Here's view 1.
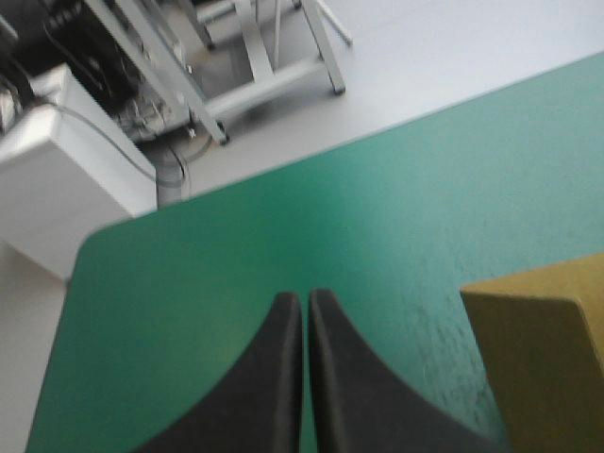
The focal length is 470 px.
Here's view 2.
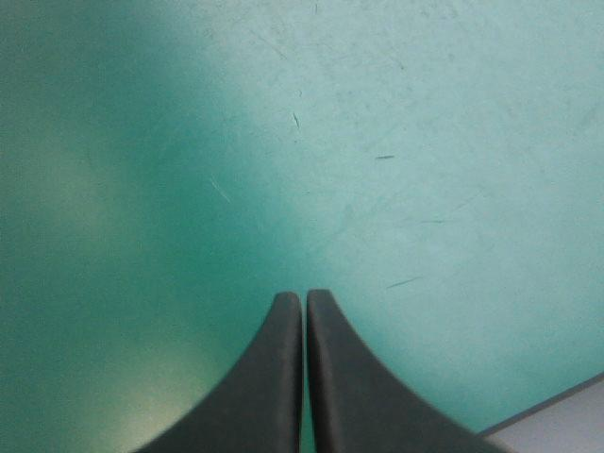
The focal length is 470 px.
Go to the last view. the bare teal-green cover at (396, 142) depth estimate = 23 centimeters
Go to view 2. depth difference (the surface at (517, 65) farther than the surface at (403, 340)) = 3 centimeters
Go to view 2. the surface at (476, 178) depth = 22 centimeters
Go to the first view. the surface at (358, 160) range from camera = 51 centimeters
